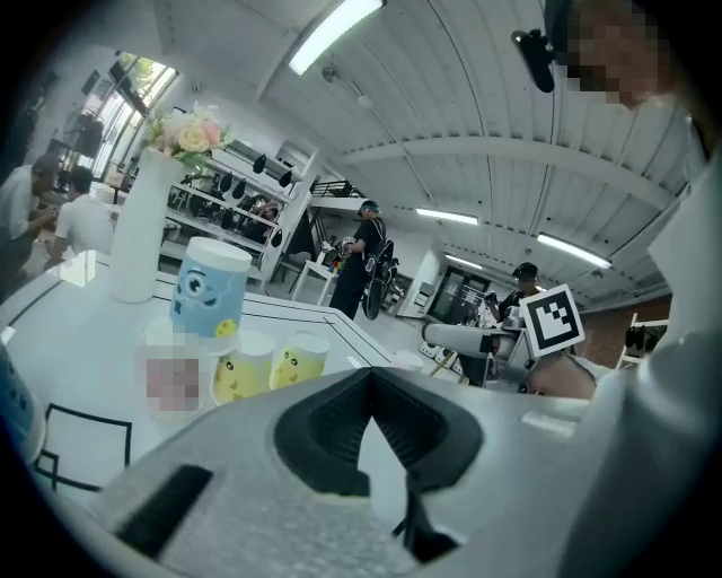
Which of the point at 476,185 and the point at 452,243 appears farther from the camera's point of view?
the point at 452,243

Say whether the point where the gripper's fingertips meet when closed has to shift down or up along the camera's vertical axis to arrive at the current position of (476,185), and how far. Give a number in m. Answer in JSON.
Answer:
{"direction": "up", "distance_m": 1.609}

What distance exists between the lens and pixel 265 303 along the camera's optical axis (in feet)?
1.396

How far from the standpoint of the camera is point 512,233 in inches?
105.90

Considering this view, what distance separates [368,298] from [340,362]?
147.6 centimetres

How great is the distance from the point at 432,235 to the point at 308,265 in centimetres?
390.7

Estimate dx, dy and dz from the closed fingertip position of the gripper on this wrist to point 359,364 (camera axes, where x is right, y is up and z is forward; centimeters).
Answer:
(-2.6, -12.3, 24.8)

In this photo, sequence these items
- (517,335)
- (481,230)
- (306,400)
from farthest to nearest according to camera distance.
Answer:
(481,230)
(517,335)
(306,400)

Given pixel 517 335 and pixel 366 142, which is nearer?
pixel 517 335

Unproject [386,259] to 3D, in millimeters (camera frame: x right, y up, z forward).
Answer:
(205, 276, 1807)

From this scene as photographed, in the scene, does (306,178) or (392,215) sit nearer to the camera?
(306,178)

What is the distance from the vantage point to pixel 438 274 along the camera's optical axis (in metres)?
5.640

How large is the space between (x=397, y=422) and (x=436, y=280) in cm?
603.6

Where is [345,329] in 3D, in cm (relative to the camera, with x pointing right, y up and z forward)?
(-6.8, -14.0, 52.4)

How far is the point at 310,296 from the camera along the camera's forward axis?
3267mm

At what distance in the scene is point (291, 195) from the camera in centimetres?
263.0

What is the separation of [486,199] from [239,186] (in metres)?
3.701

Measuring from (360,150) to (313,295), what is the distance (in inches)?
115.91

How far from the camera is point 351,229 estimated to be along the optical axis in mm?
5757

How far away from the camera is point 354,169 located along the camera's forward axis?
331.3cm

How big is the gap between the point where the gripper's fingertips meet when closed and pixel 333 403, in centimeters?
4.2

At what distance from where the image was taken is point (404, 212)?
4360mm

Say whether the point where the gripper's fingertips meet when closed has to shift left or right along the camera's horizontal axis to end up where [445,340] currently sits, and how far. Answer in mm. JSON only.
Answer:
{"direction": "right", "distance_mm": 86}

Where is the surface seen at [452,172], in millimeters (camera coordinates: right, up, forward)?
(1323, 1743, 2194)

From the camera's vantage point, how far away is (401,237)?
5.202 metres

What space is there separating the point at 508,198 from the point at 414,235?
10.108 feet

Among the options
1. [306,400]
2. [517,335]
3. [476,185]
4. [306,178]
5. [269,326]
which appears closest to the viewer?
[306,400]
